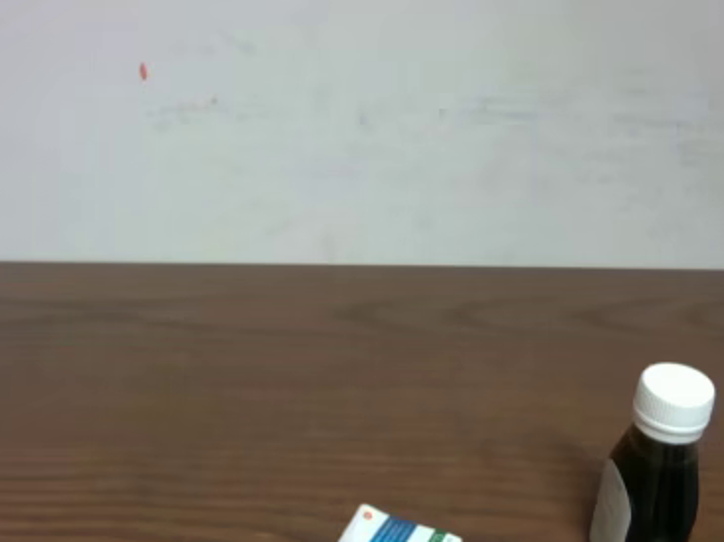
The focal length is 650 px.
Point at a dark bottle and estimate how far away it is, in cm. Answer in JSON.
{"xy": [645, 501], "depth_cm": 26.7}
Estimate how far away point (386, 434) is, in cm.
40.1
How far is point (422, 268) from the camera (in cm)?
62.6
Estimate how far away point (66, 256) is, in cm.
60.2
